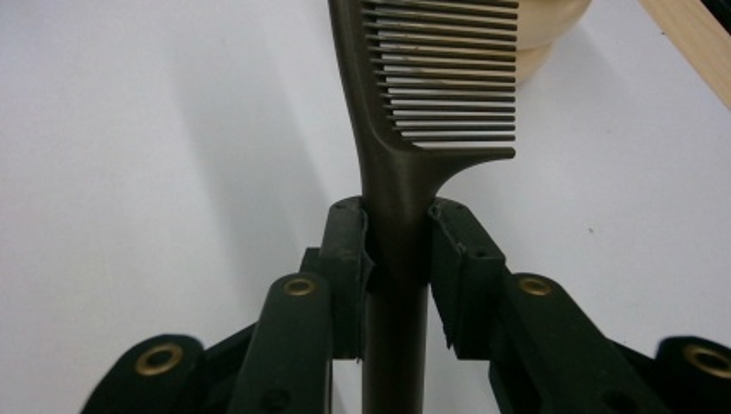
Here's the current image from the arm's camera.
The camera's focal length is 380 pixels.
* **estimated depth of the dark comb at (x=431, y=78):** 3 in
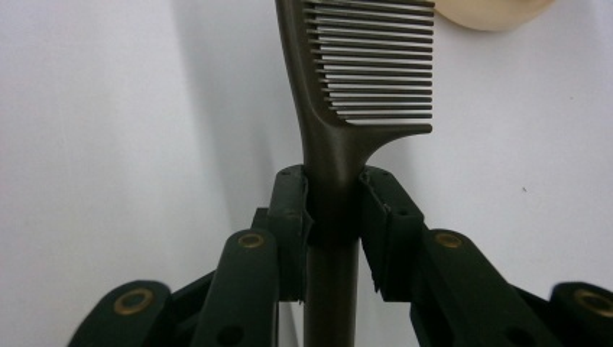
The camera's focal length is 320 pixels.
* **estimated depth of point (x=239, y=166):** 6 in
